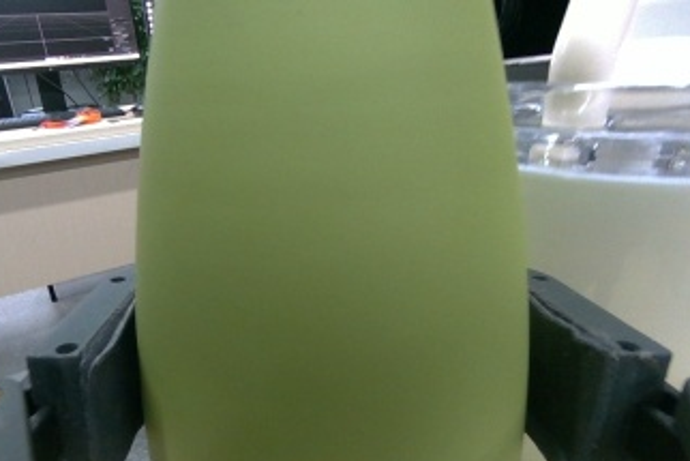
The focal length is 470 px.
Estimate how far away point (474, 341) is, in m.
0.064
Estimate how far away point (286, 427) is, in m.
0.064
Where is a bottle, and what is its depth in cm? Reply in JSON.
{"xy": [333, 269], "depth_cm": 5.9}
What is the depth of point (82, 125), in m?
1.296
